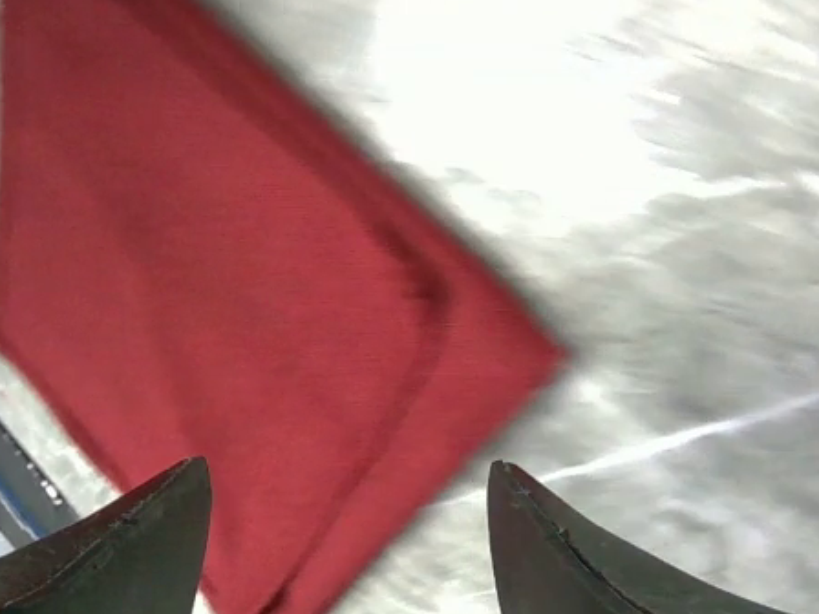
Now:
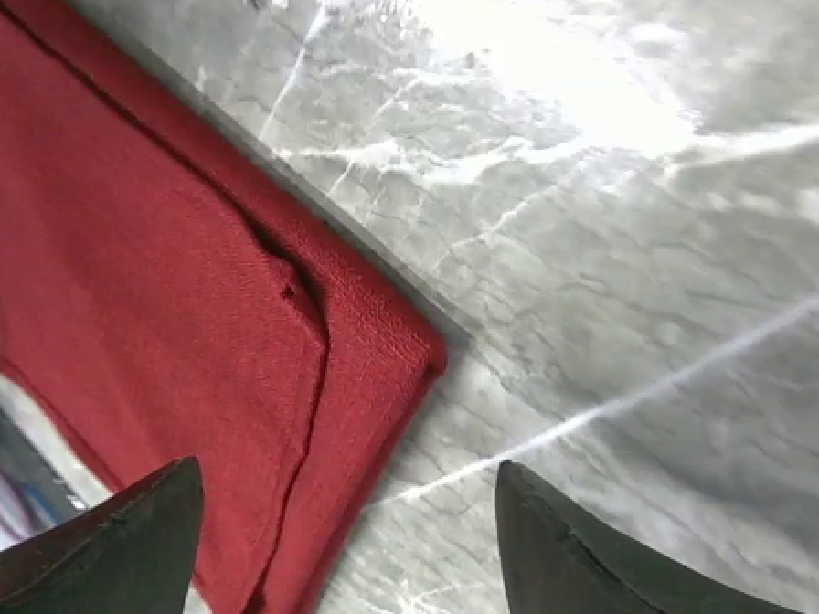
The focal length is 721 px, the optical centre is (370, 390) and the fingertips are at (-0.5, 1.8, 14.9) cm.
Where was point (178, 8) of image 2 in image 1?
[313, 1]
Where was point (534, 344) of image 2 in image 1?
[654, 362]
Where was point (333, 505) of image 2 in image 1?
[398, 505]
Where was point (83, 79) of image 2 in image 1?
[186, 57]
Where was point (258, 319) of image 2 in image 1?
[351, 316]
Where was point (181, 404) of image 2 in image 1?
[225, 395]
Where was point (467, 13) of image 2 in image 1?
[651, 52]
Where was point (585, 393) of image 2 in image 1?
[700, 411]
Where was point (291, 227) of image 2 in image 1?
[417, 230]
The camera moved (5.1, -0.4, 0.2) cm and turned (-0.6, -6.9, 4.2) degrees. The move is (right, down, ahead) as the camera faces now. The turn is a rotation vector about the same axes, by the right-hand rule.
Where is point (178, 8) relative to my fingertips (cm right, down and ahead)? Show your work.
In image 1: (313, 1)
Lens distortion: small
With the camera's turn undone = (313, 1) rotated by (0.6, 6.9, -4.2) degrees = (371, -5)
Disparity in x = 371 - 178 = 193 px
Pixels from centre = 371 - 370 = 1 px
Depth = (focal length * move right - pixels from centre * move ahead) / disparity = (721 * 5.1 - 1 * 0.2) / 193 = (3677.1 - 0.2) / 193 = 3676.9 / 193 = 19.1 cm
Right of the camera ~ -5.2 cm
Down from the camera ~ -10.3 cm
Offset = (right, down, depth) - fingertips = (-5.2, -10.3, 19.1) - (-0.5, 1.8, 14.9) = (-4.7, -12.1, 4.2) cm
Would closing now pinch that exact spot? no
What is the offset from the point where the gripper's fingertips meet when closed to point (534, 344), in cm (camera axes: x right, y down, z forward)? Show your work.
In image 1: (654, 362)
Lens distortion: small
With the camera's turn undone = (654, 362) rotated by (0.6, 6.9, -4.2) degrees = (757, 327)
Disparity in x = 757 - 534 = 223 px
Pixels from centre = 757 - 370 = 387 px
Depth = (focal length * move right - pixels from centre * move ahead) / disparity = (721 * 5.1 - 387 * 0.2) / 223 = (3677.1 - 77.4) / 223 = 3599.7 / 223 = 16.1 cm
Right of the camera = (x - centre x) * depth / focal length = (534 - 370) * 16.1 / 721 = 3.7 cm
Down from the camera = (y - centre y) * depth / focal length = (344 - 390) * 16.1 / 721 = -1.0 cm
Offset = (right, down, depth) - fingertips = (3.7, -1.0, 16.1) - (-0.5, 1.8, 14.9) = (4.2, -2.8, 1.2) cm
Would closing now pinch that exact spot? no
